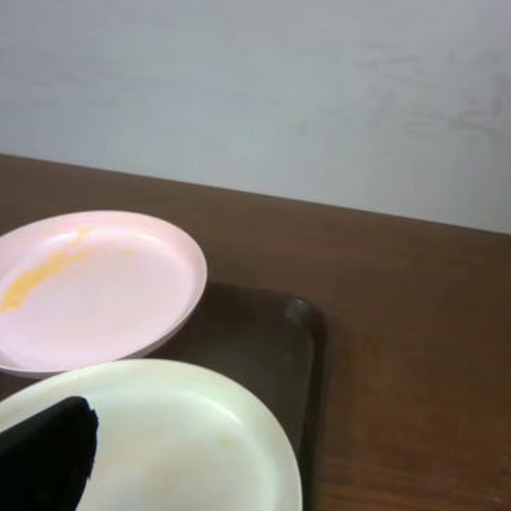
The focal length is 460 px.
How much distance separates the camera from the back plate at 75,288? 0.378 m
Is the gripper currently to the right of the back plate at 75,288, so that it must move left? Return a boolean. True
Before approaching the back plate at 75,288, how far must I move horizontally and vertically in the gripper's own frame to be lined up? Left by 0.197 m and down by 0.112 m
